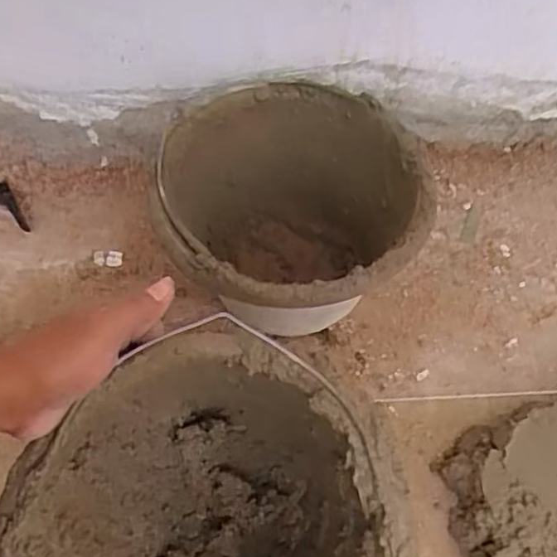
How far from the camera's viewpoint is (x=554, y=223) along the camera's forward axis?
0.785 metres

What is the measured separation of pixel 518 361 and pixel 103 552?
44.7cm

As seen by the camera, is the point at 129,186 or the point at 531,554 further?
the point at 129,186

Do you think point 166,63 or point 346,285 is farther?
point 166,63

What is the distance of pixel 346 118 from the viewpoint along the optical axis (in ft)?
2.175

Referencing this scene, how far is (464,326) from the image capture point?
699mm

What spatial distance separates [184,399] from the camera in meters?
0.494

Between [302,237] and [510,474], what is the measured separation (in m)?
0.346

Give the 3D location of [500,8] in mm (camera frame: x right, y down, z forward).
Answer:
(237, -288, 691)

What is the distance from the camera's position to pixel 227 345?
1.388 ft

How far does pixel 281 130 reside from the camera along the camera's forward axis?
2.231ft

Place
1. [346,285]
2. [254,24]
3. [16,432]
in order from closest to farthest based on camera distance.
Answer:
[16,432] → [346,285] → [254,24]

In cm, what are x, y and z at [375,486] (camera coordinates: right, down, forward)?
(6.1, 13.2, 40.4)

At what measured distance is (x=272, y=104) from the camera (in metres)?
0.655

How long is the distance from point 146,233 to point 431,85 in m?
0.383

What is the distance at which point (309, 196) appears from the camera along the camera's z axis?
30.03 inches

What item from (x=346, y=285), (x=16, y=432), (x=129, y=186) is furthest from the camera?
(x=129, y=186)

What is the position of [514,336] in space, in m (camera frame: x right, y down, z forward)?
(0.254, 0.063, 0.690)

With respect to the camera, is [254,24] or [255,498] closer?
[255,498]

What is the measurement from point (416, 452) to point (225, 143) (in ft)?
1.207

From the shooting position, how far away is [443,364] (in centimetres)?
67.5

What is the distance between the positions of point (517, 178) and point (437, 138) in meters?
0.118

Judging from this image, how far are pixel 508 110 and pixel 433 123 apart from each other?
9.1cm
